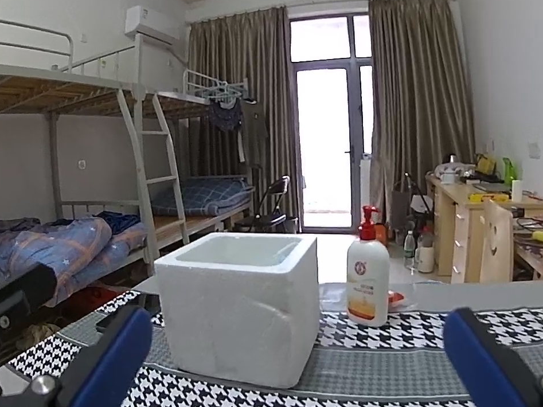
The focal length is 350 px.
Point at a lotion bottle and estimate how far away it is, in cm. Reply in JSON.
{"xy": [367, 256], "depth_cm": 52.1}
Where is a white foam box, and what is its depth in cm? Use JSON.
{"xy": [239, 297], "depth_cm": 37.8}
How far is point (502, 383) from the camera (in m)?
0.070
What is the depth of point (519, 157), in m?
2.088
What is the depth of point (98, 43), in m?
2.630
